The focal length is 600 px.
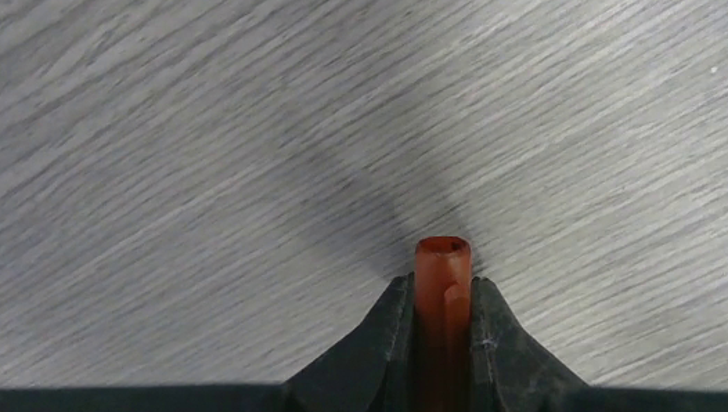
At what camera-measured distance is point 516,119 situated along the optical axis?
0.410 feet

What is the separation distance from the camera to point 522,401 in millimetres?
71

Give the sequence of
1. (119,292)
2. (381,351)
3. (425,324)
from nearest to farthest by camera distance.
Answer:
(381,351)
(425,324)
(119,292)

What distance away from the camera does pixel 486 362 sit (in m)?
0.088

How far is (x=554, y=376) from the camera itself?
0.267 ft

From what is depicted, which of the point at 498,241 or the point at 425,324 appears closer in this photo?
the point at 425,324

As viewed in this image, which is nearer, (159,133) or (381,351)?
(381,351)

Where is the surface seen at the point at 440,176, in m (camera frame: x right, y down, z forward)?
(0.018, -0.007, 0.134)

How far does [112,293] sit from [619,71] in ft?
0.433

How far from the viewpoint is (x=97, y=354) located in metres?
0.173

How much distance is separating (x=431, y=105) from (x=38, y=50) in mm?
76

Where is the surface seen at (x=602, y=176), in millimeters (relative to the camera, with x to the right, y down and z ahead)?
(55, -7, 132)

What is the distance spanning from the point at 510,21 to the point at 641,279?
80 millimetres

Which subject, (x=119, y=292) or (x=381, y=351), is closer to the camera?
(x=381, y=351)

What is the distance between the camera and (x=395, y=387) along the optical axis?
0.084 m

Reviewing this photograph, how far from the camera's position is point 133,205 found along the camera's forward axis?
0.470 ft

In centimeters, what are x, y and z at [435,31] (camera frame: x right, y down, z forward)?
(1.4, -3.4, 11.5)

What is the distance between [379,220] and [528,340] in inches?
2.15

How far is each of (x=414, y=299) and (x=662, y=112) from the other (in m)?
0.066

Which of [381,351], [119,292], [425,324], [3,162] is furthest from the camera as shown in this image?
[119,292]

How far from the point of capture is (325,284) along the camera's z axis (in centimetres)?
15.5

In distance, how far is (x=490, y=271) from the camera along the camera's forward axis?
150 mm

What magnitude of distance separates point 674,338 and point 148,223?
144mm
